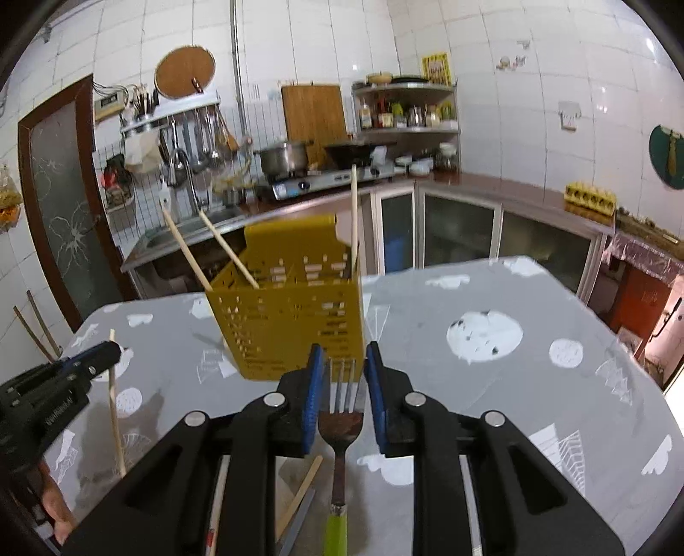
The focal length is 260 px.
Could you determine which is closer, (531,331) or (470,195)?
(531,331)

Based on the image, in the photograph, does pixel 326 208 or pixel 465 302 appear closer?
pixel 465 302

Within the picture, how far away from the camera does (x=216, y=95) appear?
110.7cm

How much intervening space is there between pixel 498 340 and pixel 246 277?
0.333 meters

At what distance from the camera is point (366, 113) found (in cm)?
163.2

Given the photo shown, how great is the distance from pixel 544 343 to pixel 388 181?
1264 mm

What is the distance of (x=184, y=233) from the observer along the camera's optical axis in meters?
0.985

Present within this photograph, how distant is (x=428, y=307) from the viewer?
379 mm

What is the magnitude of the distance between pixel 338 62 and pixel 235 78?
0.766 metres

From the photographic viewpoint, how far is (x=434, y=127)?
4.950 ft

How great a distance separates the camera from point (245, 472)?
0.043 m

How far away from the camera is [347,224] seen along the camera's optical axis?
1.349 meters

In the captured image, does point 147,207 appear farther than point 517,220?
Yes

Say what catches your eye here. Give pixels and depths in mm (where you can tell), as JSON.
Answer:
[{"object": "yellow utensil caddy", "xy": [295, 325], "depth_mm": 249}, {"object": "fork", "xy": [342, 411]}]

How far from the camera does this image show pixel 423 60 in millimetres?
1459

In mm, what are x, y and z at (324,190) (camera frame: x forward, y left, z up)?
(1243, 90, 446)

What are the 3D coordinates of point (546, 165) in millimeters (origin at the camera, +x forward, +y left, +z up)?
(1125, -1239, 701)

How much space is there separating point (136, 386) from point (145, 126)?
1.386 meters
